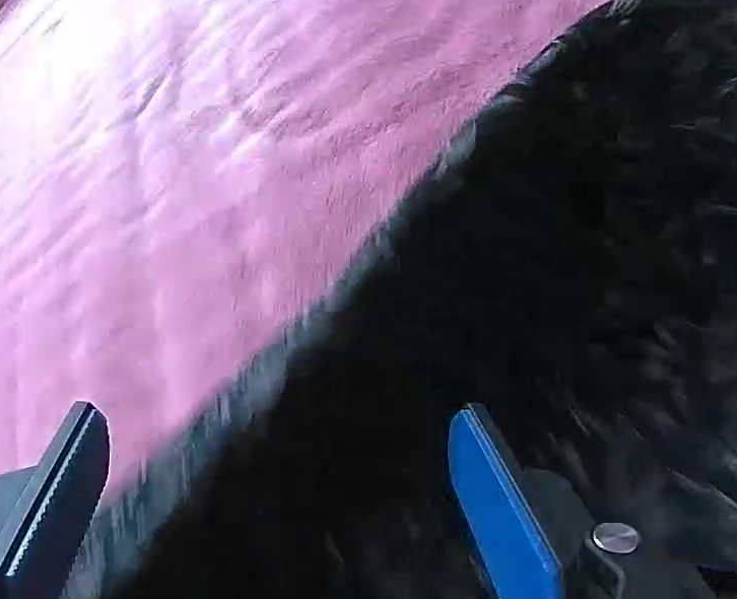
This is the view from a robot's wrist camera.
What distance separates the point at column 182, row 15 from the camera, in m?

0.337 metres.

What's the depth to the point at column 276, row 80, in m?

Approximately 0.261 metres.

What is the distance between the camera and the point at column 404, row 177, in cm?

20.4 centimetres from the camera.

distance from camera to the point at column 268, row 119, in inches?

10.0 inches from the camera.

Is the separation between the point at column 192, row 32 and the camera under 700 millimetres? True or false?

true

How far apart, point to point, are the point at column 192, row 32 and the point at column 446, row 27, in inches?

Looks like 6.7 inches.

